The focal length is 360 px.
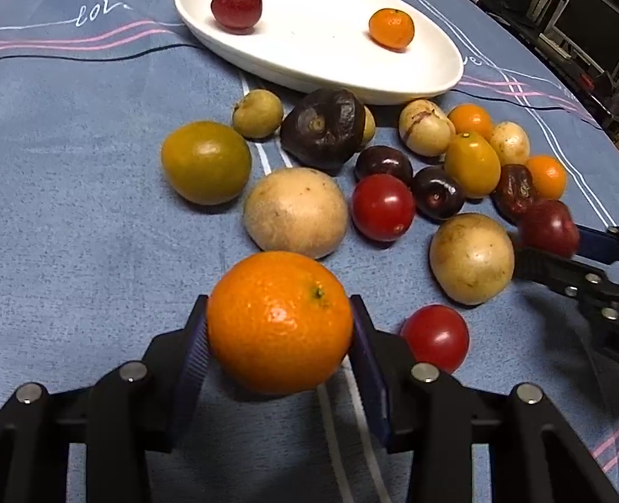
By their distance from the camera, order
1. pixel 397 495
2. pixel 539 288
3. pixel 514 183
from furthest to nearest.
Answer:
pixel 514 183, pixel 539 288, pixel 397 495

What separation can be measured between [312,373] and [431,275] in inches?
4.06

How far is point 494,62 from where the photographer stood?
1.199 feet

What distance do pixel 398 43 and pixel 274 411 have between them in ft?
1.020

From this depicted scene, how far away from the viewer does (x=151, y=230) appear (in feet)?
0.493

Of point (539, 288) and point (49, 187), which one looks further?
point (539, 288)

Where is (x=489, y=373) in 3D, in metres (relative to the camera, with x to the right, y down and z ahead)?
(0.088, 0.061, 0.154)

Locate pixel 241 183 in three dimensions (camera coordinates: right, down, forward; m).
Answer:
(-0.030, -0.030, 0.157)

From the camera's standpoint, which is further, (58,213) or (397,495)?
(58,213)

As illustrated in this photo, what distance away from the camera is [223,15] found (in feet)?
0.753

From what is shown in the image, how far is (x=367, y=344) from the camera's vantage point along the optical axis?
9.5cm

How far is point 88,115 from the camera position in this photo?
0.172 metres

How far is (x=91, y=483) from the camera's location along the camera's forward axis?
1.72 inches

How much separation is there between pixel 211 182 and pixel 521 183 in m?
0.200

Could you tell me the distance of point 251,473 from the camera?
0.357ft

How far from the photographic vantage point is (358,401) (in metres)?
0.134

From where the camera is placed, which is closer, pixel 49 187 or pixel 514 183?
pixel 49 187

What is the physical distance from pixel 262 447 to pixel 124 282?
84 millimetres

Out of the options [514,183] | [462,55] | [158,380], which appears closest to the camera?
[158,380]

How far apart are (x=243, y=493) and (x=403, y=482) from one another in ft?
0.199

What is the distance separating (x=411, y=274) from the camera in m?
0.175

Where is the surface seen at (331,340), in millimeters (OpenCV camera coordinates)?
(6, 25, 98)

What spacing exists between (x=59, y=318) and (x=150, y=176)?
82 millimetres
